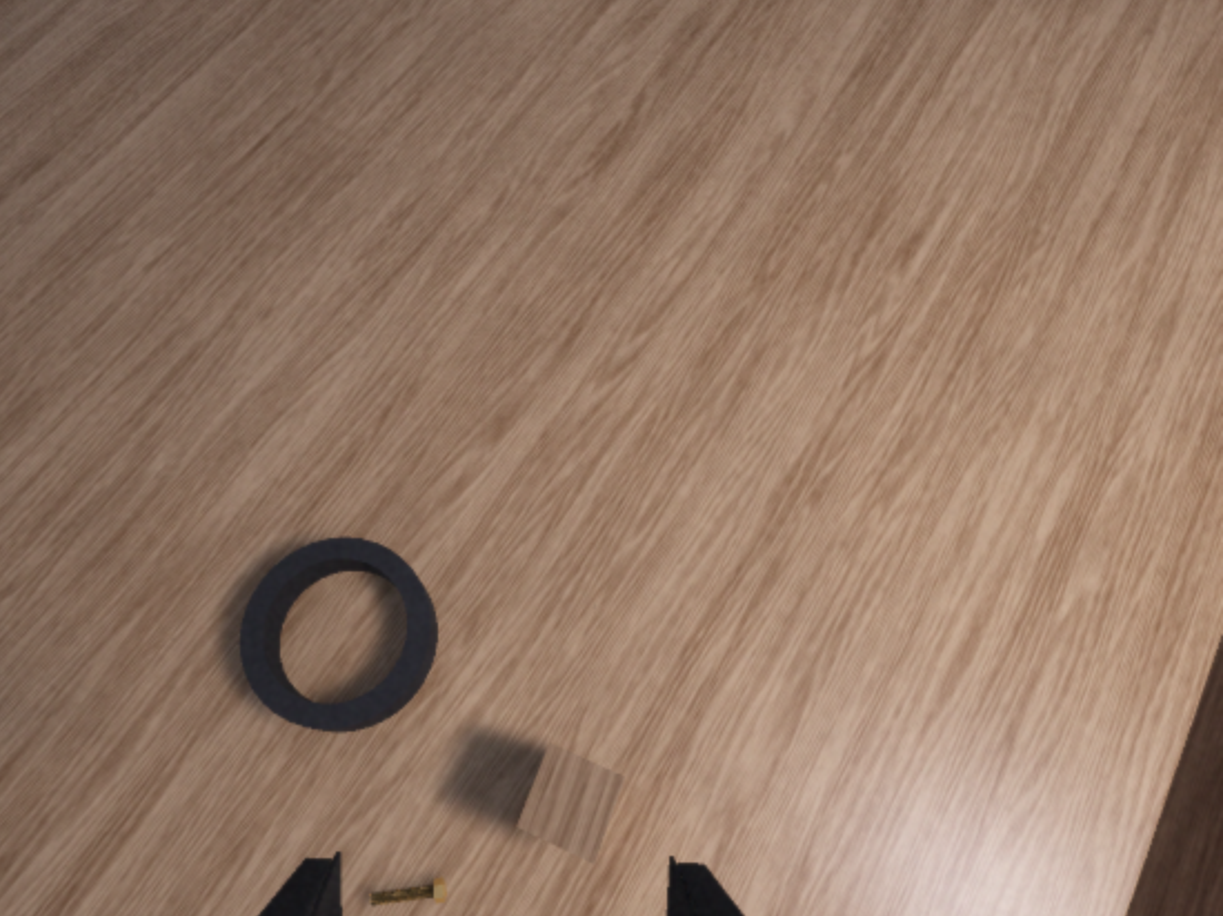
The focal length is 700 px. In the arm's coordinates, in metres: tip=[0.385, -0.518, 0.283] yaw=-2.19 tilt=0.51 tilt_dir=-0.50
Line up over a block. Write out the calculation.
Block: at (570, 803)
Where the gripper would land: (540, 815)
Offset right in the picture ≈ 0.013 m
Offset up in the picture ≈ 0.006 m
Picture right, in the arm's axes = (cos(yaw), sin(yaw)) = (cos(-2.19), sin(-2.19)) = (-0.580, -0.814)
Picture up, in the arm's axes = (-sin(yaw), cos(yaw)) = (0.814, -0.580)
Move = offset right · picture right + offset up · picture up = 0.013 · (-0.580, -0.814) + 0.006 · (0.814, -0.580) = (-0.003, -0.014) m
Target = tip + move = (0.385, -0.518) + (-0.003, -0.014) = (0.382, -0.532) m
Length of the move = √((-0.003)² + (-0.014)²) = 0.014 m
Lined up before the move (within 0.02 m)? 0.014 < 0.02, so yes
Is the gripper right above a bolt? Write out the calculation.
Bolt: at (412, 894)
Where the gripper would land: (540, 815)
Offset right in the picture ≈ -0.062 m
Offset up in the picture ≈ -0.037 m
Picture right, in the arm's axes = (cos(yaw), sin(yaw)) = (cos(-2.19), sin(-2.19)) = (-0.580, -0.814)
Picture up, in the arm's axes = (-sin(yaw), cos(yaw)) = (0.814, -0.580)
Move = offset right · picture right + offset up · picture up = -0.062 · (-0.580, -0.814) + (-0.037) · (0.814, -0.580) = (0.006, 0.072) m
Target = tip + move = (0.385, -0.518) + (0.006, 0.072) = (0.391, -0.446) m
Length of the move = √(0.006² + 0.072²) = 0.072 m
Lined up (within 0.02 m)? 0.072 ≥ 0.02, so no
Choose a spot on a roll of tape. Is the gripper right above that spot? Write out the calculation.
Roll of tape: at (279, 605)
Where the gripper would land: (540, 815)
Offset right in the picture ≈ -0.142 m
Offset up in the picture ≈ 0.101 m
Picture right, in the arm's axes = (cos(yaw), sin(yaw)) = (cos(-2.19), sin(-2.19)) = (-0.580, -0.814)
Picture up, in the arm's axes = (-sin(yaw), cos(yaw)) = (0.814, -0.580)
Move = offset right · picture right + offset up · picture up = -0.142 · (-0.580, -0.814) + 0.101 · (0.814, -0.580) = (0.165, 0.057) m
Target = tip + move = (0.385, -0.518) + (0.165, 0.057) = (0.550, -0.461) m
Length of the move = √(0.165² + 0.057²) = 0.175 m
Lined up (within 0.02 m)? 0.175 ≥ 0.02, so no
